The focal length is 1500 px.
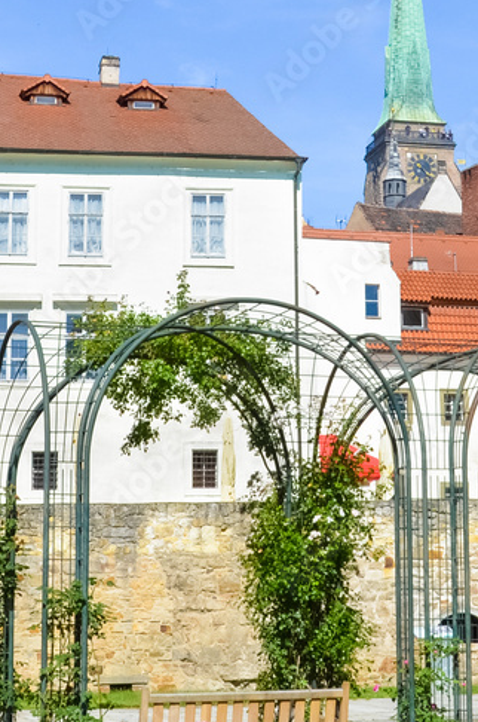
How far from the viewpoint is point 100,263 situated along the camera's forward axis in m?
33.1

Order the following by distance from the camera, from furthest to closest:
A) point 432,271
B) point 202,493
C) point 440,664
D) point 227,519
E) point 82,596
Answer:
point 432,271 → point 202,493 → point 227,519 → point 440,664 → point 82,596

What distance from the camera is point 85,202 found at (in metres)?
33.4

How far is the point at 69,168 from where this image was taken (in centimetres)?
3334

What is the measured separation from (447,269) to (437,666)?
3182 cm

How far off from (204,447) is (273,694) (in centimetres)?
2349

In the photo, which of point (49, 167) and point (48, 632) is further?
point (49, 167)

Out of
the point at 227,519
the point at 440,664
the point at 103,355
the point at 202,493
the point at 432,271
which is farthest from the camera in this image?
the point at 432,271

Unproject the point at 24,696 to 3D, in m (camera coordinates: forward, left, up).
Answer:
(10.63, 1.49, -2.32)

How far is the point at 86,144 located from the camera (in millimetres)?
33526

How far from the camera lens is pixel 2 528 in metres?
11.9

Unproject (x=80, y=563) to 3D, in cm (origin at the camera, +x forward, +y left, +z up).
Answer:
(983, 102, -130)

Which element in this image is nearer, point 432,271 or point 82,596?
point 82,596

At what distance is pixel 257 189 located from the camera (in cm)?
3397

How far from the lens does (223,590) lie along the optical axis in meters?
20.0

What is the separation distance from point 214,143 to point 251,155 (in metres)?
1.00

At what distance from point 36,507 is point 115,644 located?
10.2ft

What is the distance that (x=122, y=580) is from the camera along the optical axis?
19785mm

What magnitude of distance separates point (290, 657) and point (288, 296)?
71.4 ft

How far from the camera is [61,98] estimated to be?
35219 millimetres

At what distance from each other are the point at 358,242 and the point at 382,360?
206 inches

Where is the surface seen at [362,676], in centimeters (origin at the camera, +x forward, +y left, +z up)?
(2027, -164, -417)
